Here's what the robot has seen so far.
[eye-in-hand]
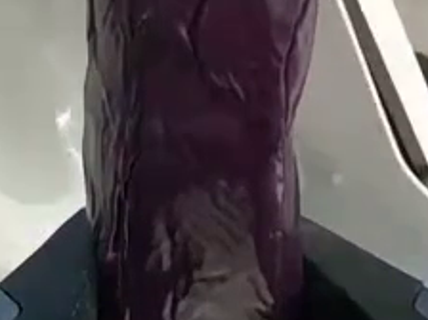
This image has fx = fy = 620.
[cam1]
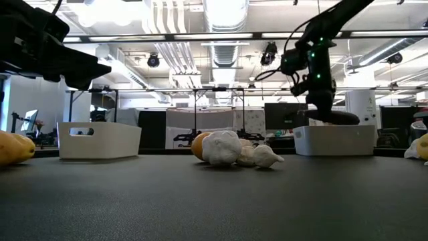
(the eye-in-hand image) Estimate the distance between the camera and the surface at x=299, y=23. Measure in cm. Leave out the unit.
7.4
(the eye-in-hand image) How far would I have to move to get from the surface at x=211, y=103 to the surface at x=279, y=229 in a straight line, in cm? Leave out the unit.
1.9
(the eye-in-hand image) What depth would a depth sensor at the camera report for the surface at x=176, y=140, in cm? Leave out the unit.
7.5
